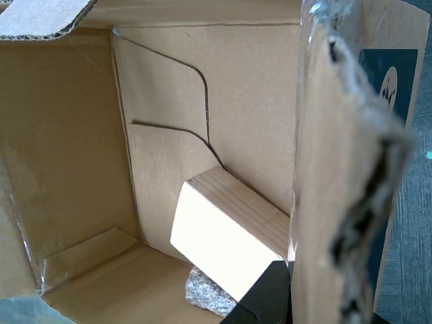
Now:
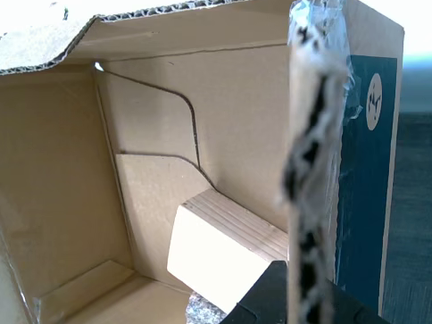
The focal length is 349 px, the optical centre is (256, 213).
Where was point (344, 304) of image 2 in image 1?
on the gripper
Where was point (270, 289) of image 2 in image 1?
on the gripper
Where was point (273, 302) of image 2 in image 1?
on the gripper
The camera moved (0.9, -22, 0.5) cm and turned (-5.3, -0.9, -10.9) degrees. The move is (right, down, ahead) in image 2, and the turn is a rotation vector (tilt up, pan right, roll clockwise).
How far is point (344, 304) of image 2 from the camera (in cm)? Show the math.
Match in image 1: it moves with the camera, so can't triangulate
Depth ≈ 7.4 cm
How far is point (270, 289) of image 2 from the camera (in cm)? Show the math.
Match in image 1: it moves with the camera, so can't triangulate
Depth ≈ 8.2 cm
